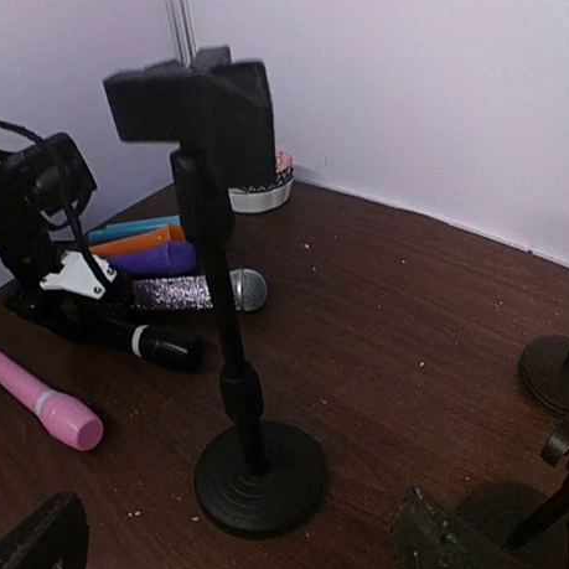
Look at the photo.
The microphone located at (169, 347) stays put; if you carried the smooth pink mic located at (65, 415) there, would you move it right or left across the image?
a: left b: right
Answer:
b
Say the robot moves its gripper 50 cm forward in the direction it's pointing. Would the fingertips end up short of where they'd be level with the smooth pink mic located at (65, 415)?
a: Yes b: No
Answer:
b
